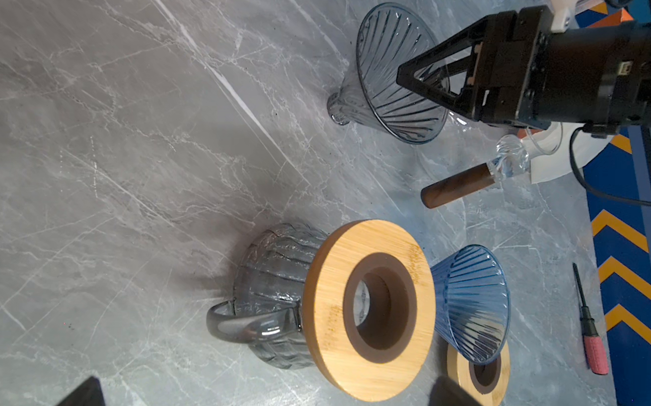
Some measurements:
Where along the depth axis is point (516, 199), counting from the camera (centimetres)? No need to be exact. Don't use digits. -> Fifty-four centimetres.
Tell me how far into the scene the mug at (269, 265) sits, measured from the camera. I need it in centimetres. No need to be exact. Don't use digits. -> Twenty-three centimetres.
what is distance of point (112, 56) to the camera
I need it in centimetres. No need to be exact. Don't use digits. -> Twenty-two centimetres.
